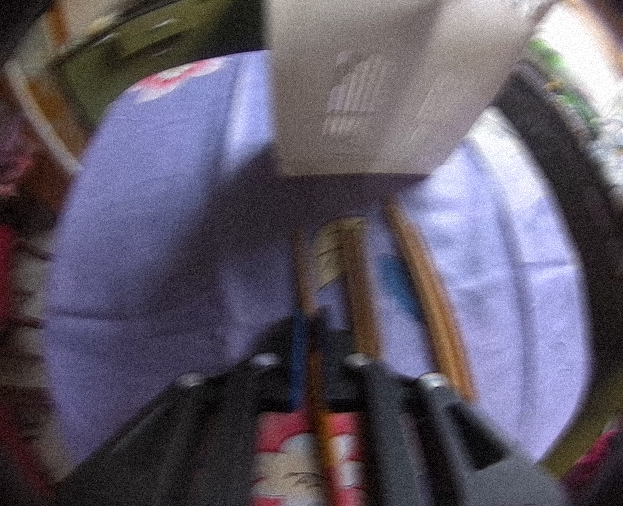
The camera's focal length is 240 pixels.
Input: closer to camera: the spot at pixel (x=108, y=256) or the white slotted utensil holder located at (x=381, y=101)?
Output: The white slotted utensil holder located at (x=381, y=101).
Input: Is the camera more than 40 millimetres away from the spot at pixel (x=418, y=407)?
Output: Yep.
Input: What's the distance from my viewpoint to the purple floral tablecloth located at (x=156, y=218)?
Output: Approx. 142 millimetres.
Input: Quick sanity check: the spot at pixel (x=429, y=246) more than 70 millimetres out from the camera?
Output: Yep.
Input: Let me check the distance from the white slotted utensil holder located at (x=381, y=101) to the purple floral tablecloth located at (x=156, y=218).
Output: Approx. 160 millimetres.
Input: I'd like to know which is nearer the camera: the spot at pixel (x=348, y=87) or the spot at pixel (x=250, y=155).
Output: The spot at pixel (x=348, y=87).
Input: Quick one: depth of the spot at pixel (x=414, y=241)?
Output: Approx. 149 millimetres.
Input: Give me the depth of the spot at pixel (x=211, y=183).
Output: Approx. 154 millimetres.
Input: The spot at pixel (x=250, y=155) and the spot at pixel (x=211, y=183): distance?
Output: Approx. 37 millimetres.
